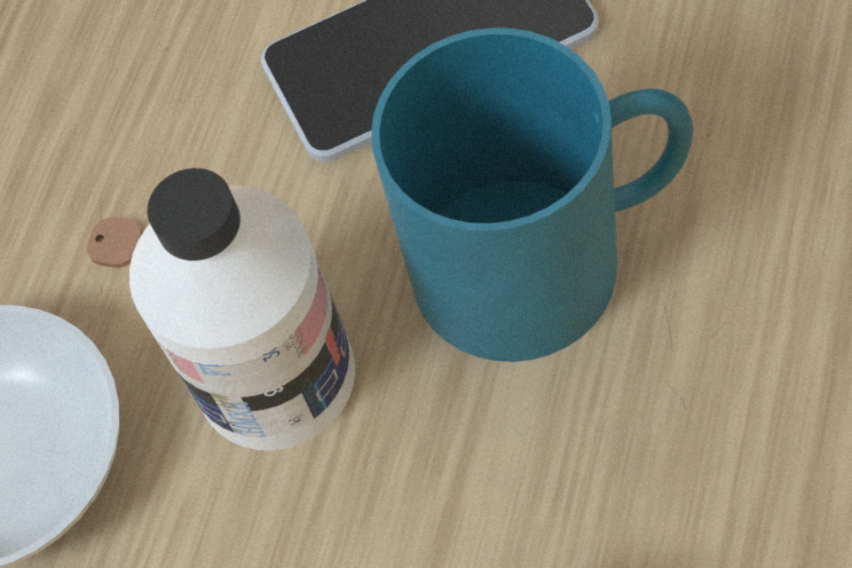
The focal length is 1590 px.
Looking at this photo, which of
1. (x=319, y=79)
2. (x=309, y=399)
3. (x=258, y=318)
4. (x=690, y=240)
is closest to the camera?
(x=258, y=318)

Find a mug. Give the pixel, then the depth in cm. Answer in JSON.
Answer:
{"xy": [505, 162], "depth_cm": 68.7}

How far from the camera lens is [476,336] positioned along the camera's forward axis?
0.649 m

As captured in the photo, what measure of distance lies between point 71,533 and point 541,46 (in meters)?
0.275

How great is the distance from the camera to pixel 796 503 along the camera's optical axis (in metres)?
0.622

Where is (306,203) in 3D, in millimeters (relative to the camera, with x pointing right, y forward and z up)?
(-53, 713, 36)

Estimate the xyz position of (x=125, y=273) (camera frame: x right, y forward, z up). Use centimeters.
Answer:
(-13.4, 70.8, 0.5)

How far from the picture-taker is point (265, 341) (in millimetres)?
578

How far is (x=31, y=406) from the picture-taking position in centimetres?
67.9

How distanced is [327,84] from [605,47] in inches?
5.07

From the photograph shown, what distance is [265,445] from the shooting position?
65.5 cm

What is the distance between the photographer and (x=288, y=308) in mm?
576

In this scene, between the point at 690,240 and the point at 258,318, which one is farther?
the point at 690,240

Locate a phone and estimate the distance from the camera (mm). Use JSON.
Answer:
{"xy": [372, 46], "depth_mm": 739}

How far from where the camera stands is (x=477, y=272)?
59.6 cm

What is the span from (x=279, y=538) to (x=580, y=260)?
0.543 feet

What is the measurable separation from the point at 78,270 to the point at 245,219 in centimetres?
17.3

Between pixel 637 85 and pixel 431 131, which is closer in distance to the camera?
pixel 431 131

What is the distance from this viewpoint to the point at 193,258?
55.3 centimetres
